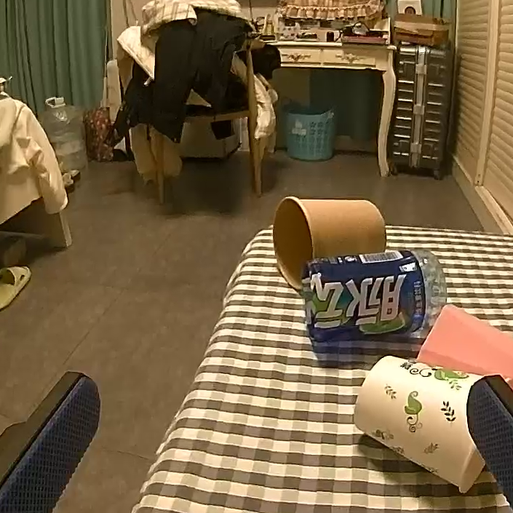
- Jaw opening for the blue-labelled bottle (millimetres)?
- 64 millimetres
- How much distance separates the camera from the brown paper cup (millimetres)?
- 412 millimetres
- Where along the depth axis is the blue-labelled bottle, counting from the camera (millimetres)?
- 332 millimetres
